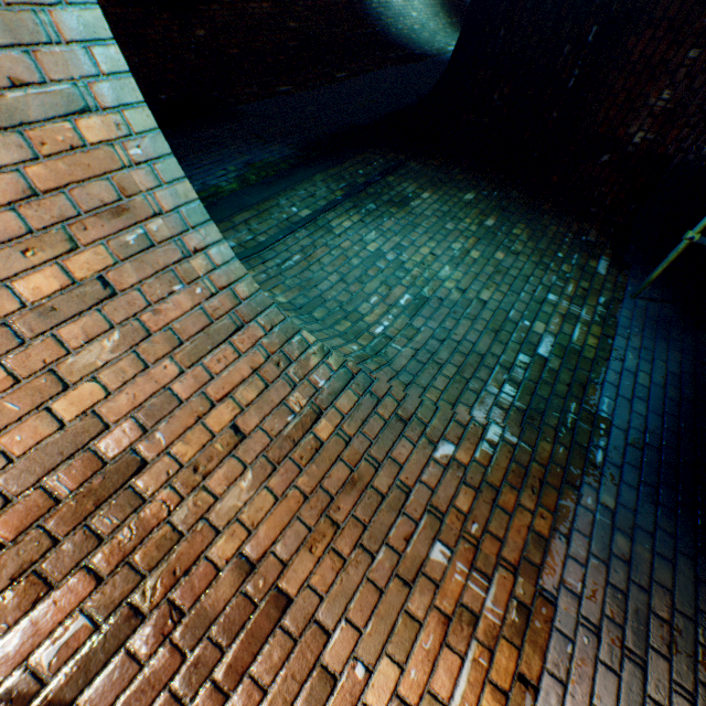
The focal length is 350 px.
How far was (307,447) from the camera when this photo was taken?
1.61 meters

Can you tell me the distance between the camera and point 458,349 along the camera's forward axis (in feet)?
7.95

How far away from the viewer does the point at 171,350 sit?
4.65 ft

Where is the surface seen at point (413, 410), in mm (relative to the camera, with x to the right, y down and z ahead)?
(326, 314, 1914)

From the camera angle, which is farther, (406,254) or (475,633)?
(406,254)

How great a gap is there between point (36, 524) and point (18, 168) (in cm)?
111

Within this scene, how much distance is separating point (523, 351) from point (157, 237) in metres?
2.30

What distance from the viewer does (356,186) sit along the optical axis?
12.2ft

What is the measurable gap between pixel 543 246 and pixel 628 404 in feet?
5.84

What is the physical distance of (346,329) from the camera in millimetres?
2365

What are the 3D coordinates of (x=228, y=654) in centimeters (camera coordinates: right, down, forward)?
(-42, 102, 119)

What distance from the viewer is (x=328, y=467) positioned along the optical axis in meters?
1.61

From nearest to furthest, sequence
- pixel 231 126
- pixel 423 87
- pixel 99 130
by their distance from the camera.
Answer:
pixel 99 130, pixel 231 126, pixel 423 87

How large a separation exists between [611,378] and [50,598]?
306 cm

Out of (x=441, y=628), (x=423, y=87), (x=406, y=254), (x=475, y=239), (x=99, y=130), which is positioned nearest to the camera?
(x=99, y=130)

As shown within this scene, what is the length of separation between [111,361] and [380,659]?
146 centimetres

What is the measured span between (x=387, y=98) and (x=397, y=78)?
134 centimetres

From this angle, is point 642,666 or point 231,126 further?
point 231,126

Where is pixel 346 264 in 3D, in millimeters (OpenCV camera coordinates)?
(-49, -724, 2879)

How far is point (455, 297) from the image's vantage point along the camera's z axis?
278 cm

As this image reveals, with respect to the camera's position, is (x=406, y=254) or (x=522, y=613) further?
(x=406, y=254)

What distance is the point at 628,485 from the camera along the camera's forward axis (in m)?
1.92

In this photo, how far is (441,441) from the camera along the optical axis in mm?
1863
